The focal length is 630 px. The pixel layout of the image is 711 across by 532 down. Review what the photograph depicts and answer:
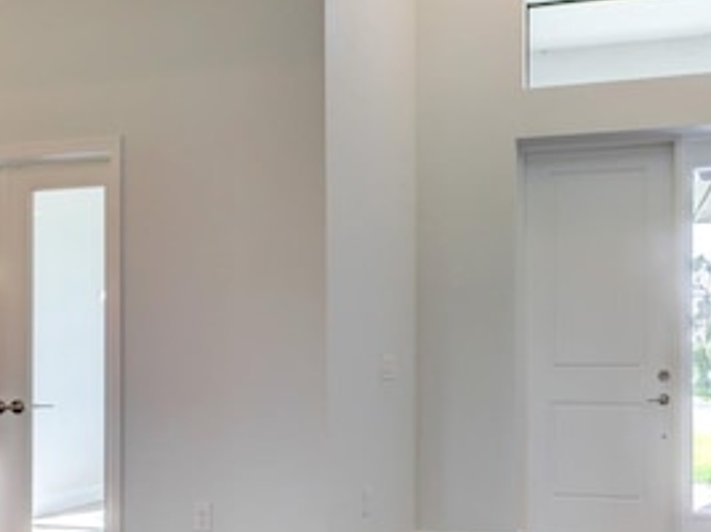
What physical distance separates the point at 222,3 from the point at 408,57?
1213 millimetres

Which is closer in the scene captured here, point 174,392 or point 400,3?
point 174,392

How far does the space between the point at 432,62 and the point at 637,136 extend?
4.24ft

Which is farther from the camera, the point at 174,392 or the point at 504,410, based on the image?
the point at 504,410

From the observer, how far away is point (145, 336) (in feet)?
9.77

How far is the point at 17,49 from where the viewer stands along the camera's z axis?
3433mm

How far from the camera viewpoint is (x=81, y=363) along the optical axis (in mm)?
3156

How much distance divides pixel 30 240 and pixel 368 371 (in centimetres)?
164

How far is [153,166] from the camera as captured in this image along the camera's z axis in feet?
10.1

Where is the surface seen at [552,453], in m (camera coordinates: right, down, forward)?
(1.20, 1.13, 3.53)

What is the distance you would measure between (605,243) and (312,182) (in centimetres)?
184

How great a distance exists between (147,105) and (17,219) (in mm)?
848

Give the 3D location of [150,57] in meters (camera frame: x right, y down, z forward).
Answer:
(-0.82, -0.85, 3.17)

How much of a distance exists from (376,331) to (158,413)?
105 cm

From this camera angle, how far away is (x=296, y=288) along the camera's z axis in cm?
275

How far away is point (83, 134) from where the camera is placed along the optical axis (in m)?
3.23

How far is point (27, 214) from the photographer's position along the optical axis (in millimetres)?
3362

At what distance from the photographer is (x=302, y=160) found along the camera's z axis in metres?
2.82

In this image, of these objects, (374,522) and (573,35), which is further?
(573,35)

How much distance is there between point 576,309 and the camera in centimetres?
360

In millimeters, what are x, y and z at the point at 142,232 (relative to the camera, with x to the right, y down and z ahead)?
(-863, -104, 3055)
